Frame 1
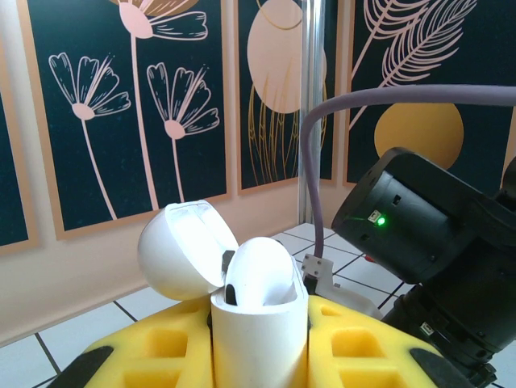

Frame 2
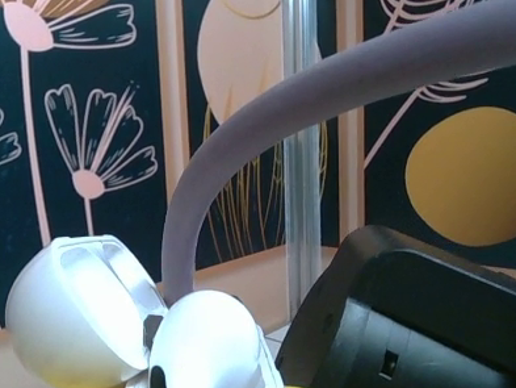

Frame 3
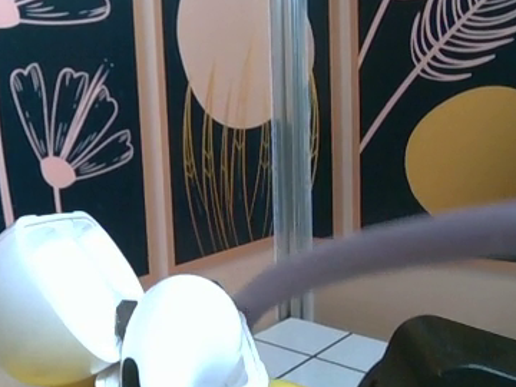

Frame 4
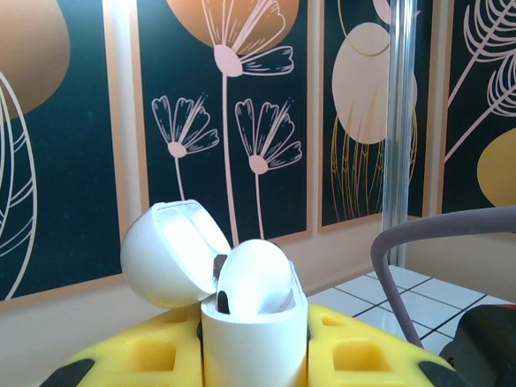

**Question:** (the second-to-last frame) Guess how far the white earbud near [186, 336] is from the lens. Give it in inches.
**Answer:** Around 2.8 inches

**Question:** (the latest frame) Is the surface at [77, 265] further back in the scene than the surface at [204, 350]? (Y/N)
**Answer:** Y

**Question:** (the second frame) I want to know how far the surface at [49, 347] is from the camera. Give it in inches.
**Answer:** Around 2.7 inches

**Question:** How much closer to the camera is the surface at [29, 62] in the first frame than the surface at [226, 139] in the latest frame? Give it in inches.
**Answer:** 6.2 inches

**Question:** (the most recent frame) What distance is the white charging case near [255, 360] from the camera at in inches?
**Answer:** Around 2.5 inches

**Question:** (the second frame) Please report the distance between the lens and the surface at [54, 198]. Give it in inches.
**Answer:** Around 20.9 inches

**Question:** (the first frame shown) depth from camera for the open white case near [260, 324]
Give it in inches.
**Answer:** Around 2.3 inches

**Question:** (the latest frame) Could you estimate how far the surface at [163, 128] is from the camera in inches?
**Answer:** Around 19.1 inches

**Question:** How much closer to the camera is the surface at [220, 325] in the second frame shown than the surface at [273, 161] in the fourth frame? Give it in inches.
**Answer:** 21.2 inches

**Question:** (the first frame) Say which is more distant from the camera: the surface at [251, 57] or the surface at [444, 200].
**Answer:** The surface at [251, 57]

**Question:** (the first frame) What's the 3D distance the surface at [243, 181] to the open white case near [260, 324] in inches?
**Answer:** Around 25.2 inches

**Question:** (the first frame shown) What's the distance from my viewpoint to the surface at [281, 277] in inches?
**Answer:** Around 2.9 inches

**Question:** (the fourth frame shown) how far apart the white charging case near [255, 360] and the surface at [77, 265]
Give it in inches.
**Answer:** Around 17.4 inches

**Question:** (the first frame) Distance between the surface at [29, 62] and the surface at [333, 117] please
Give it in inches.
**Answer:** Around 24.3 inches

